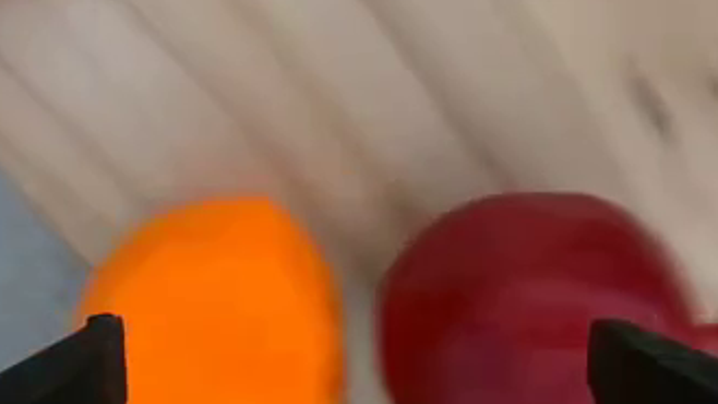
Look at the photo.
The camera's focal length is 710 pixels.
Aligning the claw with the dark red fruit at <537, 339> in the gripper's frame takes 42 millimeters to the right and 24 millimeters down.
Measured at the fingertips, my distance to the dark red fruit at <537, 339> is 64 millimeters.
